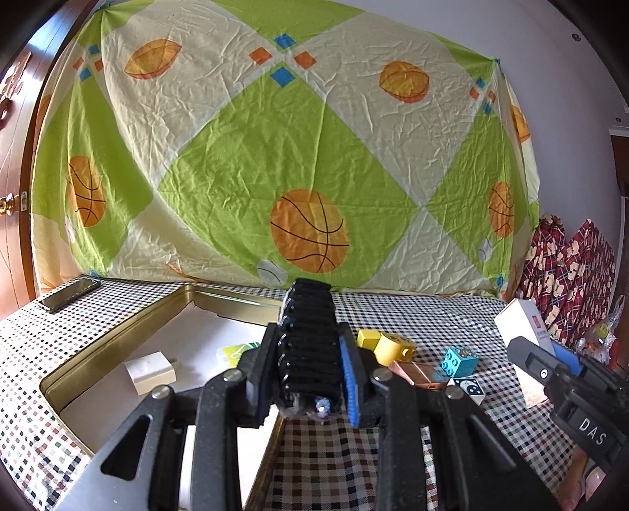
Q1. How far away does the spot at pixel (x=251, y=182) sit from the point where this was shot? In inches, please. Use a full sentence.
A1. The distance between the lens and the spot at pixel (x=251, y=182) is 15.8 in.

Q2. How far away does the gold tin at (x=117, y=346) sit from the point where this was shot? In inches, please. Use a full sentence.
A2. The distance between the lens and the gold tin at (x=117, y=346) is 7.6 in.

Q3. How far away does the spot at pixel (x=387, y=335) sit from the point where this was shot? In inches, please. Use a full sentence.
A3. The distance between the lens and the spot at pixel (x=387, y=335) is 10.6 in.

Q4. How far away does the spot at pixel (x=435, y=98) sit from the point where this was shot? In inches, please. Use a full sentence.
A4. The distance between the lens and the spot at pixel (x=435, y=98) is 15.7 in.

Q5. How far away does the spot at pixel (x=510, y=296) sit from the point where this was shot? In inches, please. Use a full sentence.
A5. The distance between the lens and the spot at pixel (x=510, y=296) is 22.9 in.

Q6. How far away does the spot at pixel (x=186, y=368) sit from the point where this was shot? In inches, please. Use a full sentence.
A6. The distance between the lens and the spot at pixel (x=186, y=368) is 8.8 in.

